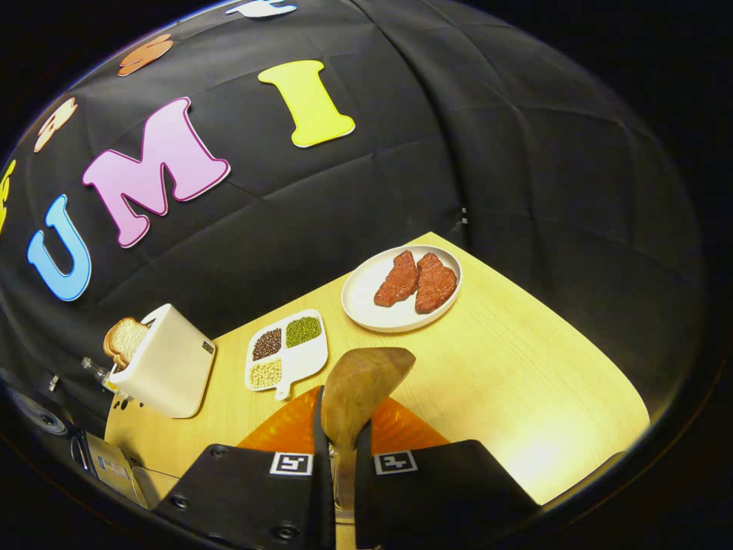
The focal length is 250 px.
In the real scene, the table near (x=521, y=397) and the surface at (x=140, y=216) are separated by 78 centimeters, point to point.
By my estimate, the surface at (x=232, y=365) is 39 centimeters from the camera.
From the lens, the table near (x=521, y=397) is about 20 centimeters away.
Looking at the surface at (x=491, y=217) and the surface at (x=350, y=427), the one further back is the surface at (x=491, y=217).
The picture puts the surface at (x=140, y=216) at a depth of 37 centimeters.
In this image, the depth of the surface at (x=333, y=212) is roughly 58 centimeters.
